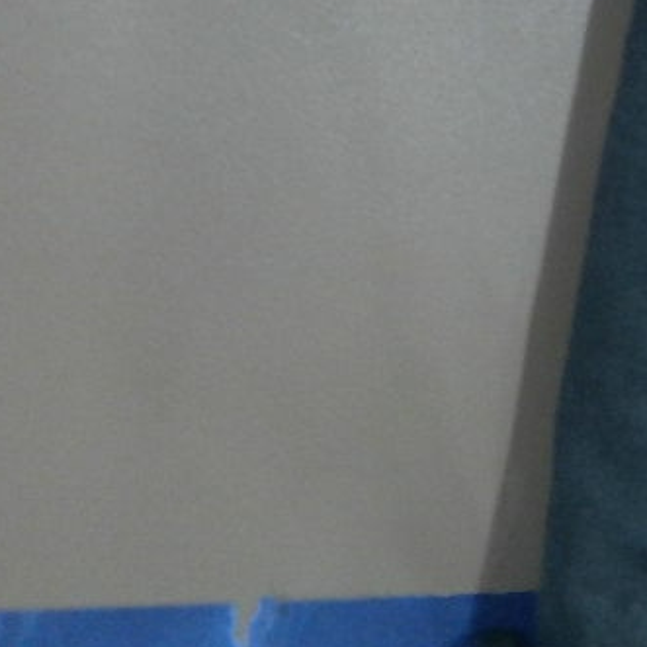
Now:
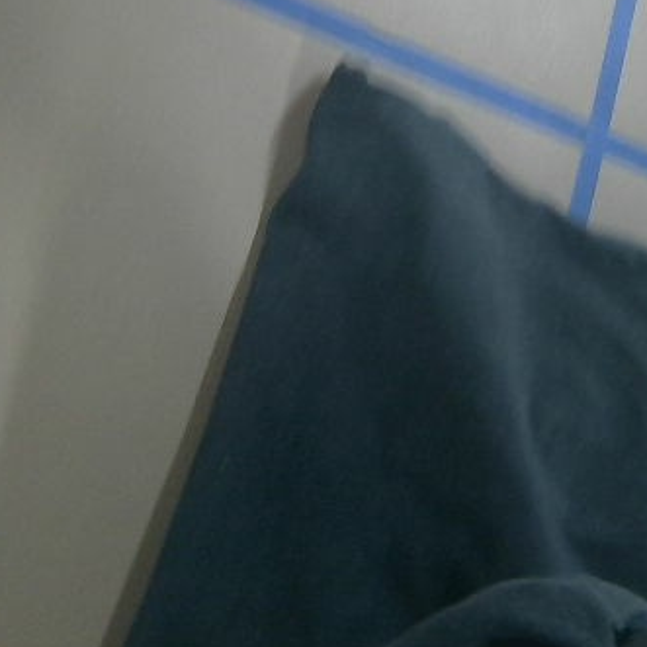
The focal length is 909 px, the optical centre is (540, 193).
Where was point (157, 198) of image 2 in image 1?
out of view
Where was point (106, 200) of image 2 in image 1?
out of view
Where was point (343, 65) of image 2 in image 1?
out of view
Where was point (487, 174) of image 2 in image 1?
out of view
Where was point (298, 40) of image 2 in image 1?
out of view
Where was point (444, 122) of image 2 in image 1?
out of view
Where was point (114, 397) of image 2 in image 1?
out of view
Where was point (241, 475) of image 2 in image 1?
out of view
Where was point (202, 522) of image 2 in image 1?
out of view
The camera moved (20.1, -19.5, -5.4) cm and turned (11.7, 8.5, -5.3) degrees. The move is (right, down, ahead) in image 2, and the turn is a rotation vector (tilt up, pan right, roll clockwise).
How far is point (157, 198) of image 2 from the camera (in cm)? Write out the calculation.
Same point in image 1: out of view, so can't triangulate
Depth ~ 27.7 cm
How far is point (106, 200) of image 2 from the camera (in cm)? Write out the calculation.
Same point in image 1: out of view, so can't triangulate
Depth ~ 27.0 cm
